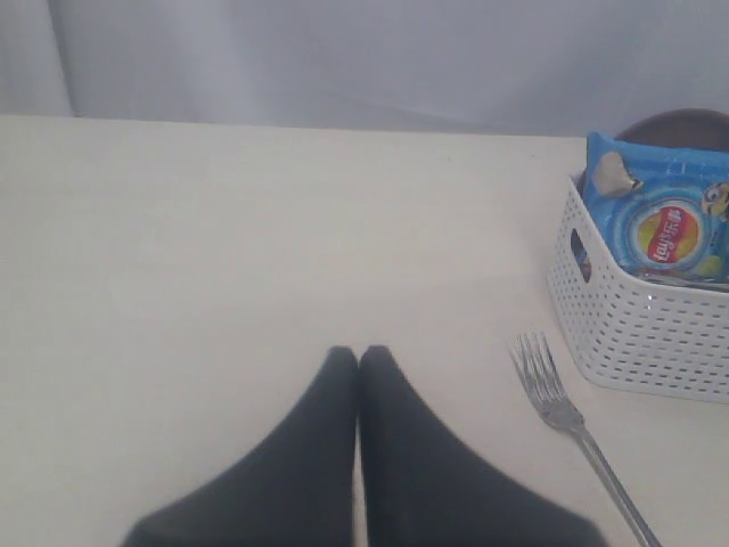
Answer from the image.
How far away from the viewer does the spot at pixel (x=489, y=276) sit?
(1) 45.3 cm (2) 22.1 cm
1
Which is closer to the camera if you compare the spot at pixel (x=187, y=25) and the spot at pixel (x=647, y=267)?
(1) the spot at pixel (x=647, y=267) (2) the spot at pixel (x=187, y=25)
1
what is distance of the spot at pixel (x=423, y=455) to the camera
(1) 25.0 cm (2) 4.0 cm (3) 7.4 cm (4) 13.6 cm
3
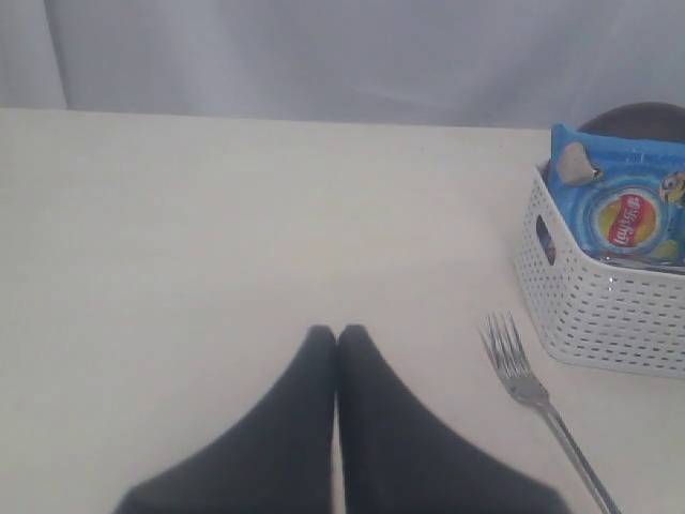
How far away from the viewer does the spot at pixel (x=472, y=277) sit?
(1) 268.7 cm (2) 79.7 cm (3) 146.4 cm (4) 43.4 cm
4
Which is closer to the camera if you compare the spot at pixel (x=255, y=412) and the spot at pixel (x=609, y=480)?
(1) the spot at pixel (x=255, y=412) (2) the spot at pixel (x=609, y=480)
1
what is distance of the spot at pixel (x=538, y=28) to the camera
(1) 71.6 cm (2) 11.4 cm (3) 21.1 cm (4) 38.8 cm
1
